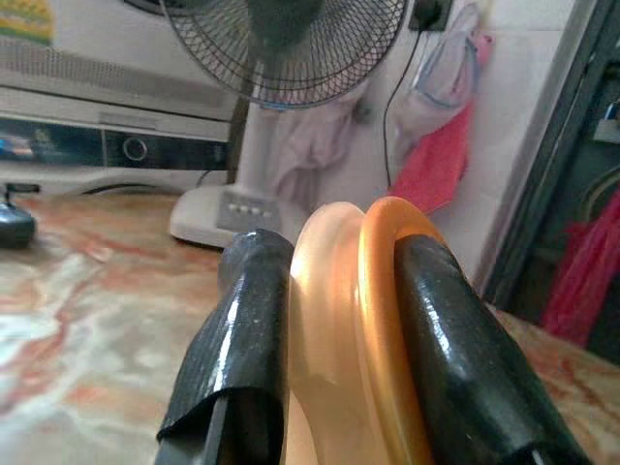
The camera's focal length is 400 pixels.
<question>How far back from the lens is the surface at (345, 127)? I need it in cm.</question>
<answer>92.5</answer>
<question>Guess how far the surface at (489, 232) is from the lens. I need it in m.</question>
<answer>0.791</answer>
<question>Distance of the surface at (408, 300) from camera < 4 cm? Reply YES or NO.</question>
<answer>NO</answer>
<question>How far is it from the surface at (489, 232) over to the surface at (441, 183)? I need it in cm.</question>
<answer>14.2</answer>
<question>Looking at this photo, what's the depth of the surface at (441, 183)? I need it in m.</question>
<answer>0.786</answer>
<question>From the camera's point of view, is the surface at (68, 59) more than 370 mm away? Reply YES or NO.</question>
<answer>YES</answer>
